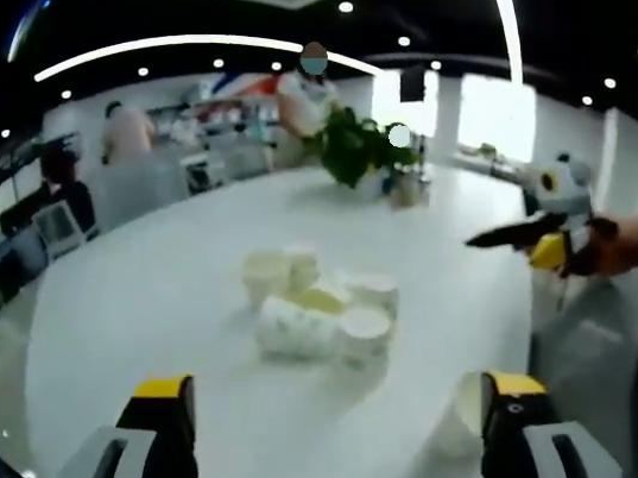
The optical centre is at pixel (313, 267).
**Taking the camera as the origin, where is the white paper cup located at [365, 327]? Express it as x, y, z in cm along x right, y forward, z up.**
[3.2, 23.2, -5.4]

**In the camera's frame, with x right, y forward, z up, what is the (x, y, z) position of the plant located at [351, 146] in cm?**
[5.6, 66.6, 35.4]

